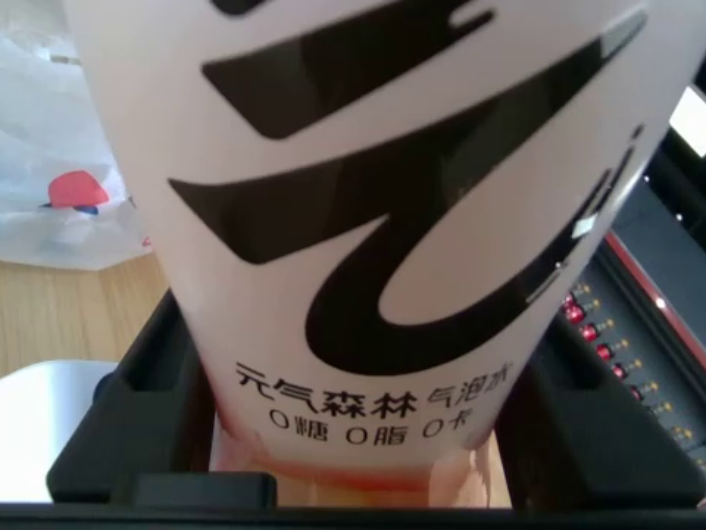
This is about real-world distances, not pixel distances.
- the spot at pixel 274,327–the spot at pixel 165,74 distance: 1.3in
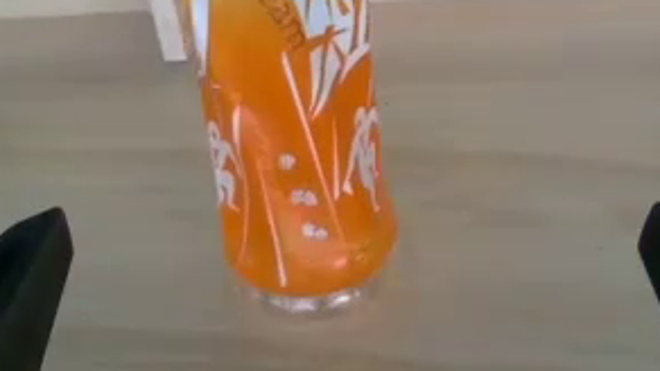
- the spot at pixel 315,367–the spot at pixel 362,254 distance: 1.8in
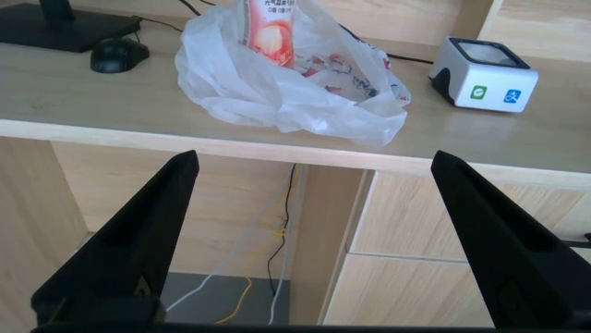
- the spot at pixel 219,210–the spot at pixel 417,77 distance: 29.2in
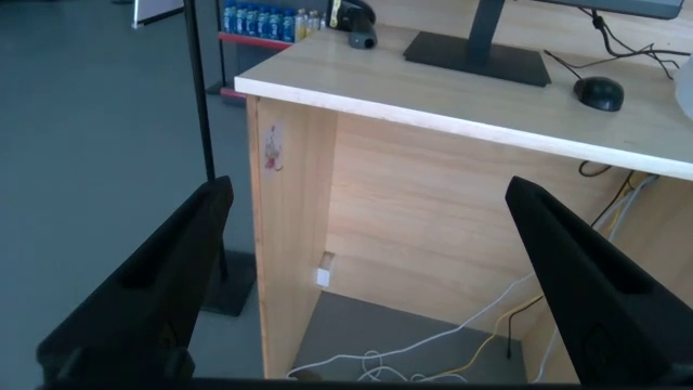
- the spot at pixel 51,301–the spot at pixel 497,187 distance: 64.3in
